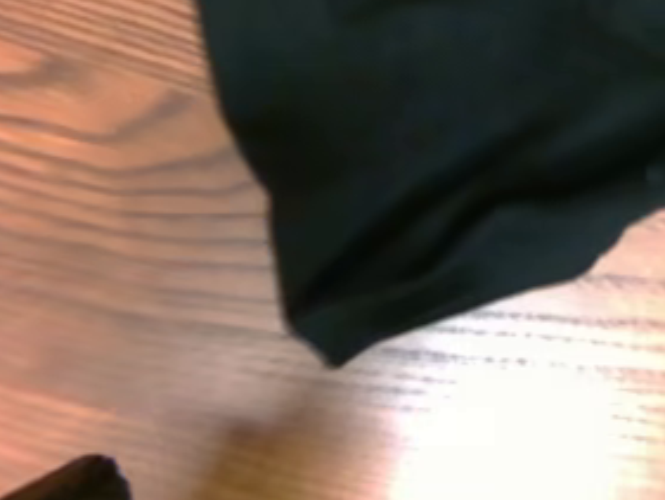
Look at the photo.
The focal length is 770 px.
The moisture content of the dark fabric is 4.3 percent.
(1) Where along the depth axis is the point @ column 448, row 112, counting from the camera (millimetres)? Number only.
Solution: 226
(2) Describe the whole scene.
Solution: A dark, nearly black piece of fabric with soft folds covers much of the upper right of a brown wood-grained surface. Bright light reflects off the wood at the lower right, and a dark object pokes in at the lower left corner. The picture is somewhat blurry.
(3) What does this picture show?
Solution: A piece of dark fabric with a pointed corner lies on a wood-grained surface.
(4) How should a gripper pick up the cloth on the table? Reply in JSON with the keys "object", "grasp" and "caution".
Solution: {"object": "dark cloth", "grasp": "pinch a fold or the pointed corner and lift slowly", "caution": "avoid pressing hard into the wooden surface"}
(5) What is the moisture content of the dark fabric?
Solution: 4.3 percent
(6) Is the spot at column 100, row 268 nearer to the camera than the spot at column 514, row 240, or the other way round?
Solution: spot at column 514, row 240
